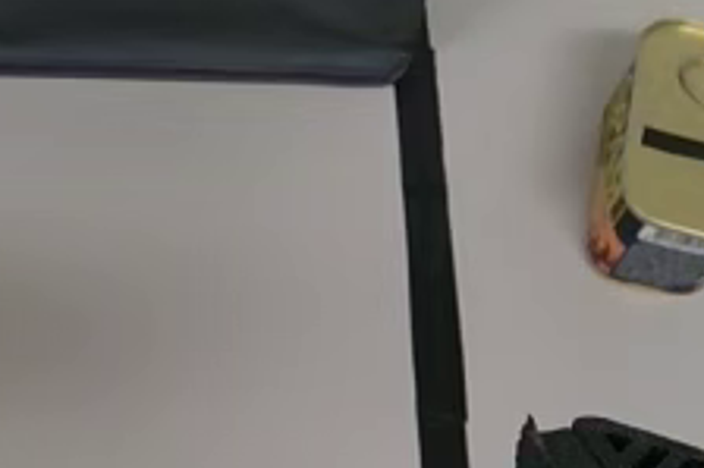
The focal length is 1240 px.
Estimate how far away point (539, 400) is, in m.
0.478
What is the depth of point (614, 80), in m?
0.542
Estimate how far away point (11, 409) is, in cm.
47.1
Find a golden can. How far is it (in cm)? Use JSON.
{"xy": [689, 127], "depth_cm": 47.5}
